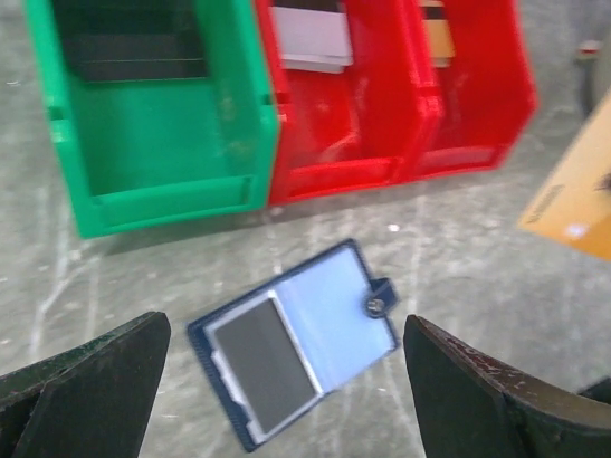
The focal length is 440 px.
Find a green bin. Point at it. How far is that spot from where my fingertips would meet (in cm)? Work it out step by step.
Where the fingertips would meet: pixel (306, 326), depth ≈ 14.9 cm
Green bin: pixel (155, 151), depth ≈ 30.5 cm
Forward = object depth − fingertip depth = 30.5 − 14.9 = 15.6 cm
Right of the fingertips ≈ -10.4 cm
Down from the fingertips ≈ -10.3 cm
Total distance = √(forward² + right² + down²) = √(15.6² + (-10.4)² + (-10.3)²) = 21.4 cm
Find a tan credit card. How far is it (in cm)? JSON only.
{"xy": [575, 211], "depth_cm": 21.3}
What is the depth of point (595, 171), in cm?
20.3
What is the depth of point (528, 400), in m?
0.077
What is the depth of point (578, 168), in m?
0.204
